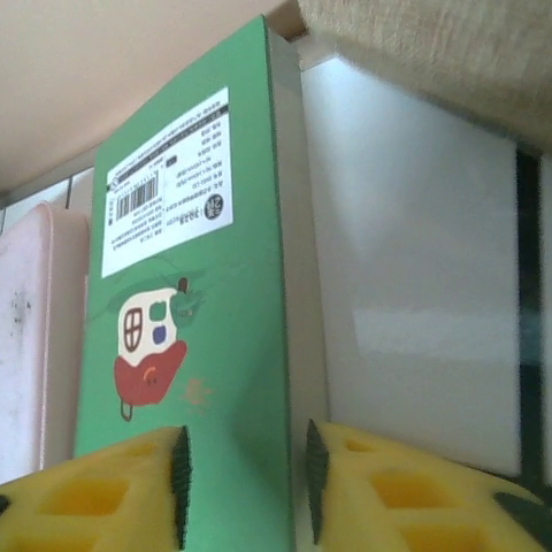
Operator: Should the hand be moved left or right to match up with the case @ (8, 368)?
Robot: Hmm, left.
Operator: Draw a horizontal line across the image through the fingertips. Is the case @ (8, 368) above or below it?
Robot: The case @ (8, 368) appears above the fingertips in the image.
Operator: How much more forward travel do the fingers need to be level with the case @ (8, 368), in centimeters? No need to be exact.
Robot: 7 centimeters more.
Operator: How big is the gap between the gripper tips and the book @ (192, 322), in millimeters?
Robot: I'd put it at 36 millimeters.
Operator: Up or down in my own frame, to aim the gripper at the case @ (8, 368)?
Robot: Move the gripper down.
